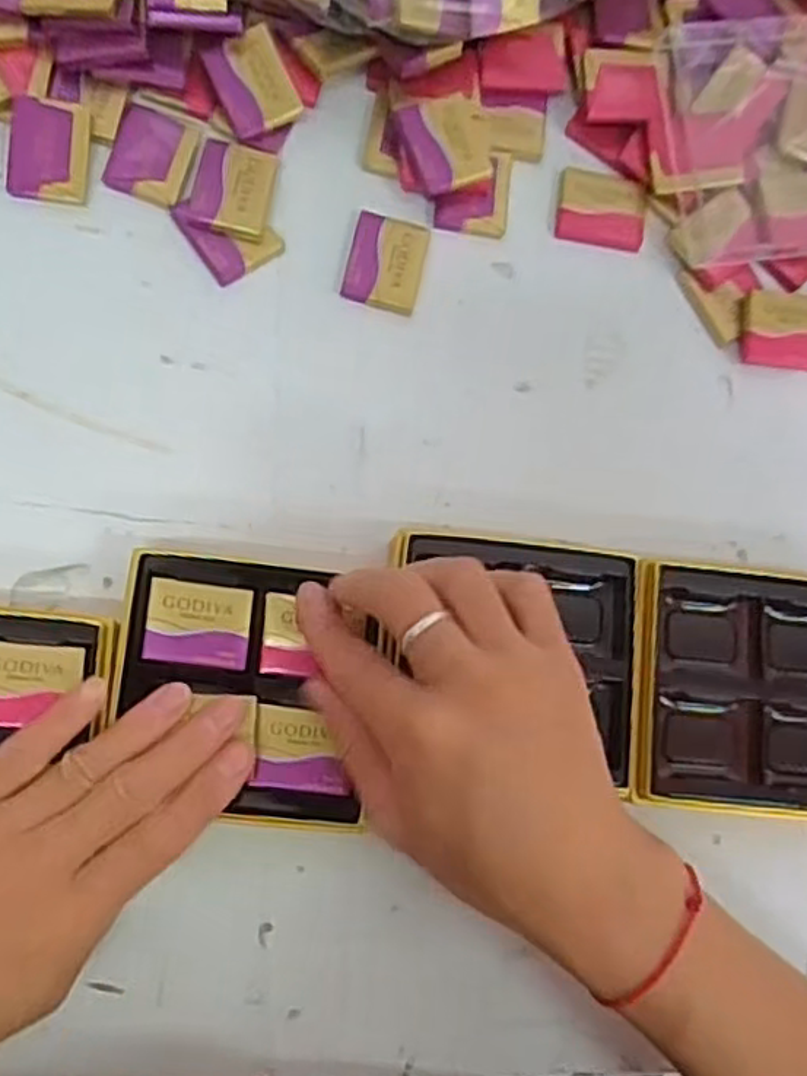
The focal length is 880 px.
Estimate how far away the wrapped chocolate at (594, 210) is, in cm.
39.0
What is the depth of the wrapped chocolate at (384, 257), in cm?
37.5
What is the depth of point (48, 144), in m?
0.356
